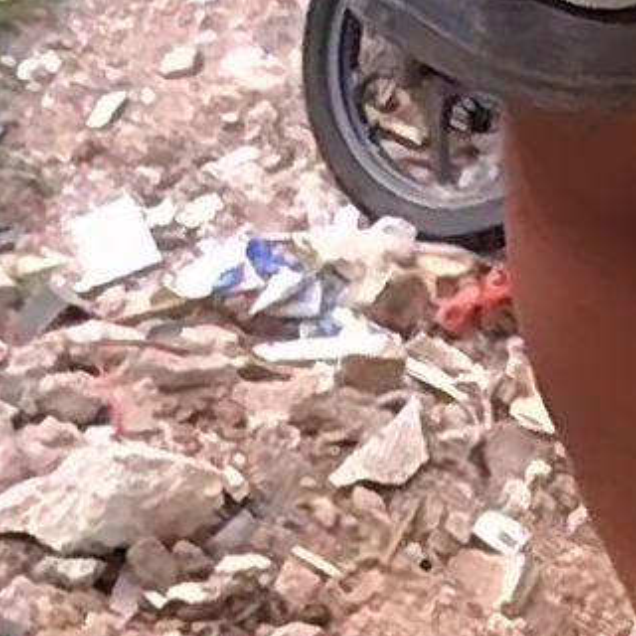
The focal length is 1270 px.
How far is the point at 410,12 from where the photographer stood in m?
0.35

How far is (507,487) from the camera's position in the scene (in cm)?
122.9

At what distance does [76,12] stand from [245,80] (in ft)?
1.55

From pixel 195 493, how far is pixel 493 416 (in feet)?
1.14

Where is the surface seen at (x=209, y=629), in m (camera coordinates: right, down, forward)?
(-0.081, 0.234, 0.955)

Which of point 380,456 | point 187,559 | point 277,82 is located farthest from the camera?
point 277,82

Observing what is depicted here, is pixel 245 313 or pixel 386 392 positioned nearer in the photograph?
pixel 386 392

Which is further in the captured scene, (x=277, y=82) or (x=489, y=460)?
(x=277, y=82)

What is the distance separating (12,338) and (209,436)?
0.38 meters

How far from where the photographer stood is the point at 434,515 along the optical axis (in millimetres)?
1216

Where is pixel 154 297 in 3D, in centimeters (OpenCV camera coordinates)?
(-20.2, -2.6, 158.2)

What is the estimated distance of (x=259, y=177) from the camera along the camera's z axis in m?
1.77

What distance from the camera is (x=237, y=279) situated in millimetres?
1542

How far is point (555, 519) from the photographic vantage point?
1.20 meters

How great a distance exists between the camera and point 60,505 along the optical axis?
3.579ft

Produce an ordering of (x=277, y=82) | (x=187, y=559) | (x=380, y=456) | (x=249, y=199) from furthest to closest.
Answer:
(x=277, y=82) > (x=249, y=199) > (x=380, y=456) > (x=187, y=559)

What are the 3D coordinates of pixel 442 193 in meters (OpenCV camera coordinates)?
(0.160, -0.160, 1.636)

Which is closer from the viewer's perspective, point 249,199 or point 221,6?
point 249,199

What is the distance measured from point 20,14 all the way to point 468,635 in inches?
61.19

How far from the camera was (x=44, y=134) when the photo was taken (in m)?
1.97

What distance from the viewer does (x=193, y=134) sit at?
1886 millimetres

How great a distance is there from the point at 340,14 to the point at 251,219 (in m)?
0.29

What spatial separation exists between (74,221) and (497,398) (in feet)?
2.29
